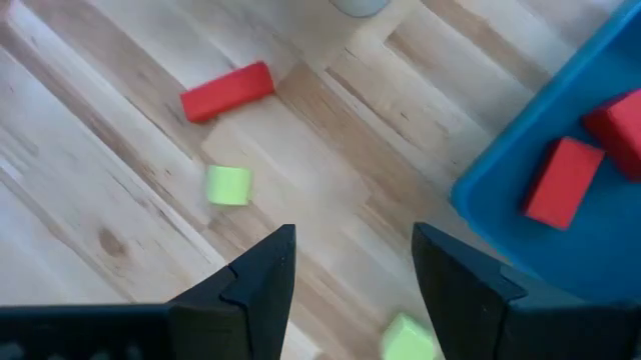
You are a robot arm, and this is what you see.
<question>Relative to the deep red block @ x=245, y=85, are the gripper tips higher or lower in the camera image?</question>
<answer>lower</answer>
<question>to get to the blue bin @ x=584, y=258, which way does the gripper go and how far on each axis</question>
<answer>right: 18.7 centimeters, down: 8.6 centimeters, forward: 11.4 centimeters</answer>
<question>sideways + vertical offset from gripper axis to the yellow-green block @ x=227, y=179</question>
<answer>left: 9.1 centimeters, down: 3.5 centimeters</answer>
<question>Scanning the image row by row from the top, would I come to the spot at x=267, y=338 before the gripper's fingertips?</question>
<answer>no</answer>
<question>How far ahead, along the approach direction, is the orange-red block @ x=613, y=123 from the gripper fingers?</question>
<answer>11.8 centimeters</answer>
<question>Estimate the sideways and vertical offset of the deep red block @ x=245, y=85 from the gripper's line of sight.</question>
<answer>left: 7.6 centimeters, up: 3.6 centimeters</answer>
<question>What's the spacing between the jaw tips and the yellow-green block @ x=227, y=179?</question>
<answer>17.9 centimeters</answer>
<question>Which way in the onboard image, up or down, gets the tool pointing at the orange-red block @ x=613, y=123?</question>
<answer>up</answer>
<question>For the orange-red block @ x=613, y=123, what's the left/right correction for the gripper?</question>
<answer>right: 18.0 centimeters</answer>
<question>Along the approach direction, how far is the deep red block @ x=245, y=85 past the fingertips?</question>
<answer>17.6 centimeters</answer>
